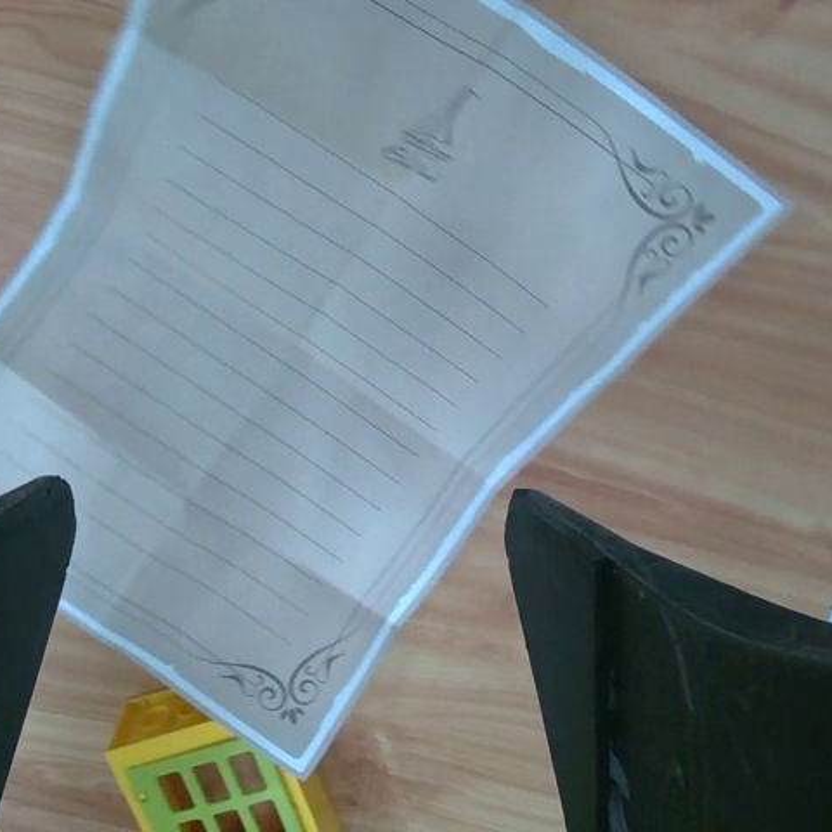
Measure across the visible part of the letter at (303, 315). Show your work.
Real size ≈ 18.6 cm
Opposite edges: (78, 153), (517, 469)
Size in pixels = √((517 − 78)² + (469 − 153)²) = 541 px
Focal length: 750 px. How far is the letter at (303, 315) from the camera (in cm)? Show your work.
Depth = focal length × real size ÷ size in pixels = 750 × 18.6 ÷ 541 = 25.8 cm
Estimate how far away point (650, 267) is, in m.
0.223
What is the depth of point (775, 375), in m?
0.266
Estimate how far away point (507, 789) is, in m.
0.310
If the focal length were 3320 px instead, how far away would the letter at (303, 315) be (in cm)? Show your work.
Depth = focal length × real size ÷ size in pixels = 3320 × 18.6 ÷ 541 = 114.1 cm
